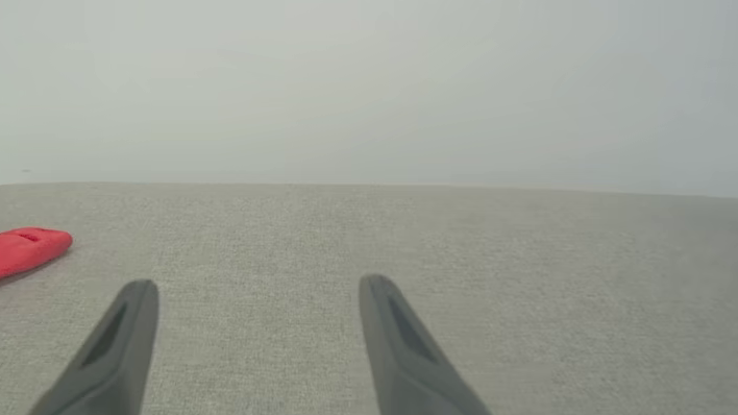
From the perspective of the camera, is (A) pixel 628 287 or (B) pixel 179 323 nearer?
(B) pixel 179 323

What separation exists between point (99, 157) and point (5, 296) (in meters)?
0.40

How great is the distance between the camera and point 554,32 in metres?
0.65

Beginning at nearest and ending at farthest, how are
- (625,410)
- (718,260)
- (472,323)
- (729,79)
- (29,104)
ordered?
(625,410) < (472,323) < (718,260) < (29,104) < (729,79)

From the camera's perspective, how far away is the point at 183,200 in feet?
1.44

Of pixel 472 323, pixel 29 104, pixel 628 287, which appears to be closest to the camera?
pixel 472 323

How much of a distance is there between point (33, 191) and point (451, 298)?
396 mm

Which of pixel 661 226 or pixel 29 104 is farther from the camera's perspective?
pixel 29 104

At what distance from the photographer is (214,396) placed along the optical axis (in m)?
0.23

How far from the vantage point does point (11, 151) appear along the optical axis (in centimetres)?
62.8

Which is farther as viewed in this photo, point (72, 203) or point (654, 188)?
point (654, 188)

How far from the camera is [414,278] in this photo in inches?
13.40

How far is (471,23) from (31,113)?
1.826 feet

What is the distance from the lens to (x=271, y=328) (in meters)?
0.28

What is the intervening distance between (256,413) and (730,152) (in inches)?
29.15

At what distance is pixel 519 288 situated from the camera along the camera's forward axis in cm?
34.4

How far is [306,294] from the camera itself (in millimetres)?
314

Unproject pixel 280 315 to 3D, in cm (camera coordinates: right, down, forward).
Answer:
(-5.1, 6.3, 29.3)

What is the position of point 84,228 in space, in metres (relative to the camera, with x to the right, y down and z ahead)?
(-0.221, 0.015, 0.369)

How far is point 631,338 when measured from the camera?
309 millimetres

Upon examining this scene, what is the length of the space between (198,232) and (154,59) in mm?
326

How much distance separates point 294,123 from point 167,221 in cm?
29.3

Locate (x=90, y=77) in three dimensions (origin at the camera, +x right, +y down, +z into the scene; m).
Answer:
(-0.345, -0.165, 0.601)
